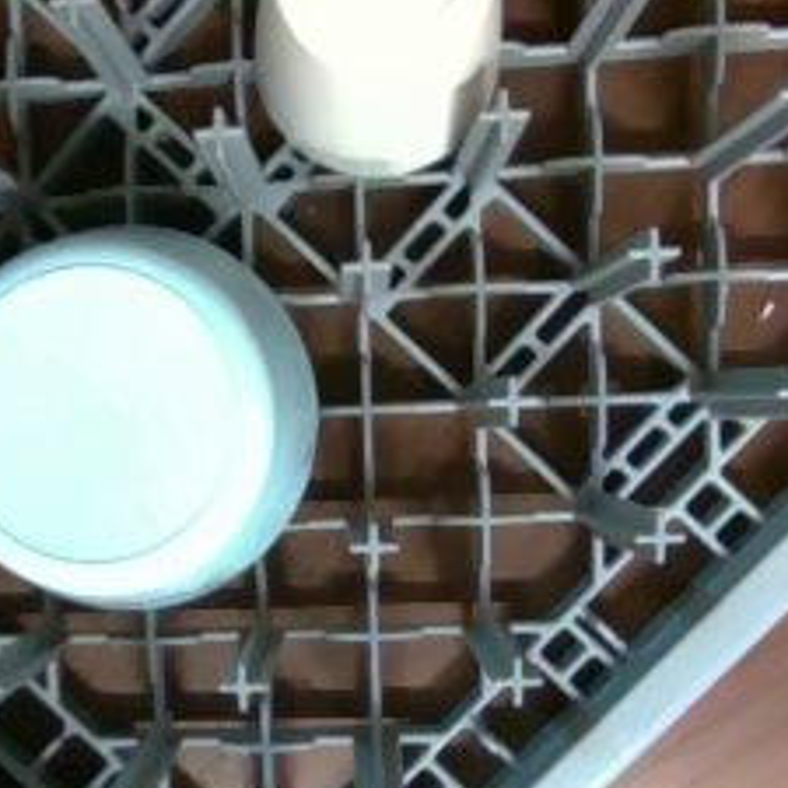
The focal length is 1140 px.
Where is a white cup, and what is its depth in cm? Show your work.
Position in the image: (376, 8)
Edges: (257, 45), (495, 45)
Span in the image = 495 - 257 = 238 px
Physical span ~ 6.3 cm
Distance from the camera = focal length * physical span / span in the image = 1140 * 6.3 / 238 = 30.2 cm
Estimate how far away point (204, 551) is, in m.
0.315
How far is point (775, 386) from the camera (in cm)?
35.9
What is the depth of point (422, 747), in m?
0.394
